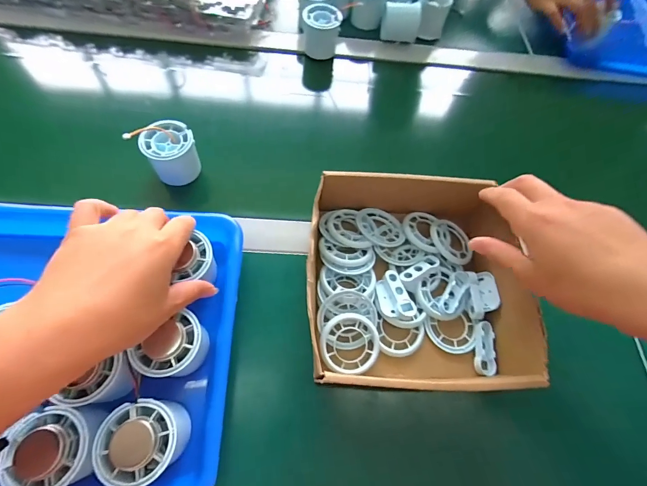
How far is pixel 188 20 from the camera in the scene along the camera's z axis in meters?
0.493

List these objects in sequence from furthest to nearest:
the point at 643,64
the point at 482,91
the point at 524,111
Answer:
the point at 482,91 > the point at 524,111 > the point at 643,64

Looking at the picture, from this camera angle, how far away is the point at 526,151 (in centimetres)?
128.8

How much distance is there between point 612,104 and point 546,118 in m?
0.239

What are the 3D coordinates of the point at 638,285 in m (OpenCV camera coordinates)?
(0.194, 0.026, 0.205)

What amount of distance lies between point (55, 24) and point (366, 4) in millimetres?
495

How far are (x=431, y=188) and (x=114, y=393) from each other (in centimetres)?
38.5

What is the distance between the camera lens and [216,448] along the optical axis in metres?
0.265

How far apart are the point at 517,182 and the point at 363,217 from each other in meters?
0.151

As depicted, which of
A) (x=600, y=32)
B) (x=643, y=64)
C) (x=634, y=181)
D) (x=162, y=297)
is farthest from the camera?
(x=634, y=181)

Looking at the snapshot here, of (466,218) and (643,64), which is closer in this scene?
(466,218)

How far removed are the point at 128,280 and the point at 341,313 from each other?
0.619 ft

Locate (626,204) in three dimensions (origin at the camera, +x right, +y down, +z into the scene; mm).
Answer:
(878, -112, 963)

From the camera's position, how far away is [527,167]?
1.314 metres

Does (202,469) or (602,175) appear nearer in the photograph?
(202,469)

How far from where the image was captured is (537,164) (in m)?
1.270

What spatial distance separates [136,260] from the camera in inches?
8.51

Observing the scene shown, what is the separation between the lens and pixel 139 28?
51.4 cm

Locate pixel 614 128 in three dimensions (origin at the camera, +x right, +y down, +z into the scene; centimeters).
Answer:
(82.4, -32.5, 93.6)

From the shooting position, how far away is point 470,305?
0.344 metres

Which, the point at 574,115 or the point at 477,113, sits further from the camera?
the point at 477,113

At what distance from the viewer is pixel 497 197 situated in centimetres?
28.7

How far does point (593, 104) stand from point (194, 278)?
4.051 ft
